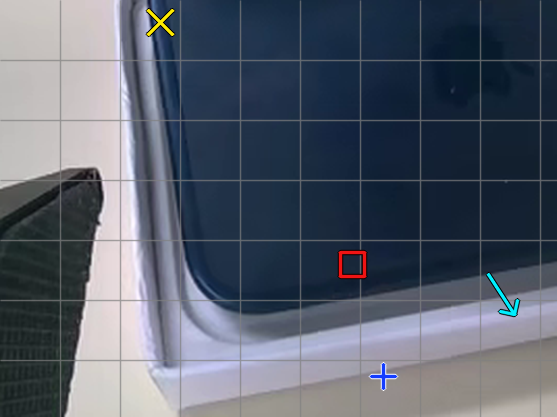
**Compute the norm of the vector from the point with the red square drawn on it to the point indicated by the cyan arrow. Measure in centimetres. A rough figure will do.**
3

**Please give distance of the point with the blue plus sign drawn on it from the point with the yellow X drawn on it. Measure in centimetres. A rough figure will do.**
7

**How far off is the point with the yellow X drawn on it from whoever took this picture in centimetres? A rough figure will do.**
15

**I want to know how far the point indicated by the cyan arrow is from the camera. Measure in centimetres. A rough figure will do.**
14

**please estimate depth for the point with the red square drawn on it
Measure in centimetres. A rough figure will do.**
14

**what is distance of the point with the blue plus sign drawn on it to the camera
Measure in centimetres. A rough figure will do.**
14

